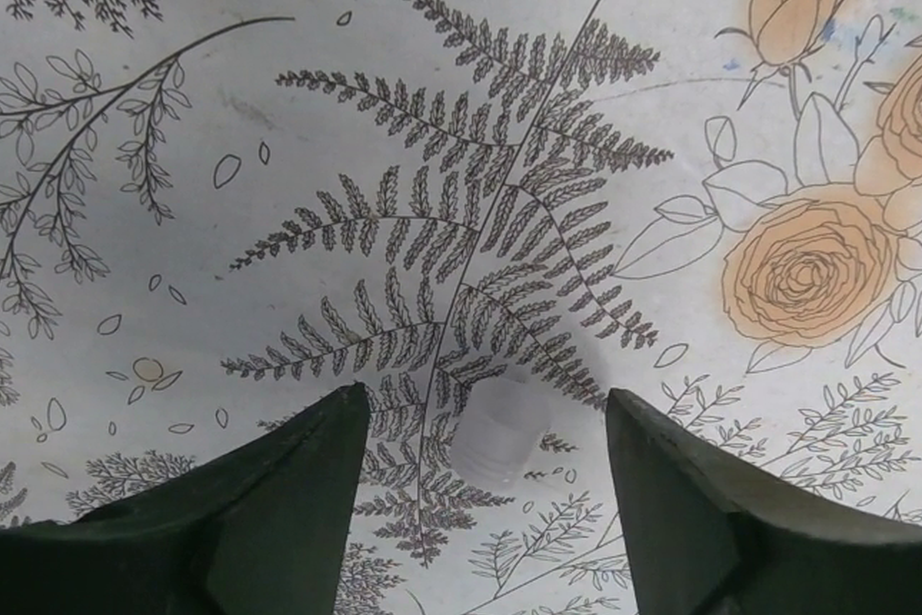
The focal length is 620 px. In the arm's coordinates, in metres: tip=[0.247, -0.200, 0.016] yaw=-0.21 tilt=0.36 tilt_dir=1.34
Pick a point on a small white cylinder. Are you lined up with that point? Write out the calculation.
Small white cylinder: pixel (508, 416)
Spot straight below the gripper: (482, 386)
Gap right in the image ≈ 0.006 m
Gap up in the image ≈ -0.010 m
Image right, in the arm's axes = (cos(yaw), sin(yaw)) = (cos(-0.21), sin(-0.21)) = (0.978, -0.208)
Image up, in the arm's axes = (-sin(yaw), cos(yaw)) = (0.208, 0.978)
Move = gap right × image right + gap up × image up = 0.006 × (0.978, -0.208) + (-0.010) × (0.208, 0.978) = (0.004, -0.011) m
Goal = tip + move = (0.247, -0.200) + (0.004, -0.011) = (0.251, -0.211) m
Distance to move = √(0.004² + (-0.011)²) = 0.012 m
Lined up (within 0.02 m)? 0.012 < 0.02, so yes
